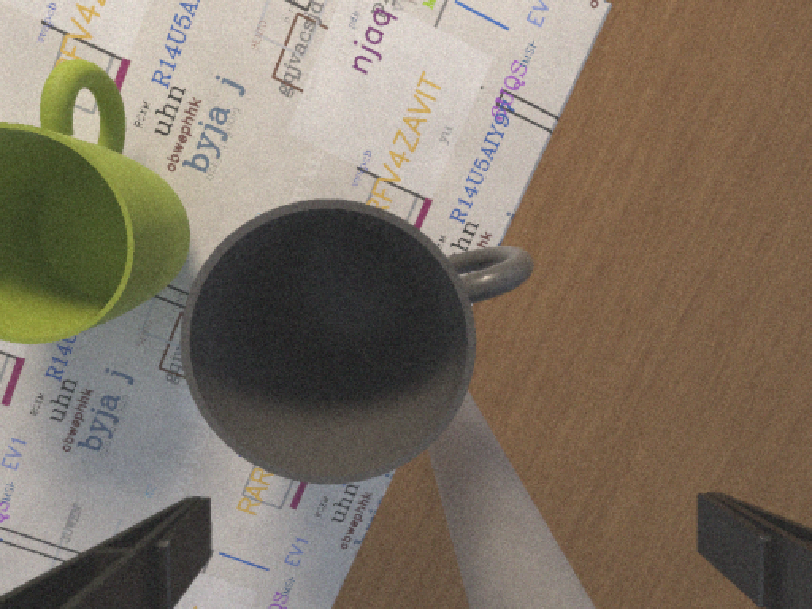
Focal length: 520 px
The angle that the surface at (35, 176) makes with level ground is 85 degrees.
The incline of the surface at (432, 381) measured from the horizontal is 88 degrees.
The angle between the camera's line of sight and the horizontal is 80 degrees.
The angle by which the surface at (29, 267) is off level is 85 degrees.
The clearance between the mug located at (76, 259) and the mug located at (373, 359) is 3.4 centimetres.
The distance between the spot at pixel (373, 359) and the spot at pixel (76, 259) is 14.9 centimetres.
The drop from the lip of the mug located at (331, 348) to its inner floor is 11.0 centimetres.
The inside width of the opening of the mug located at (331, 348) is 8.0 centimetres.
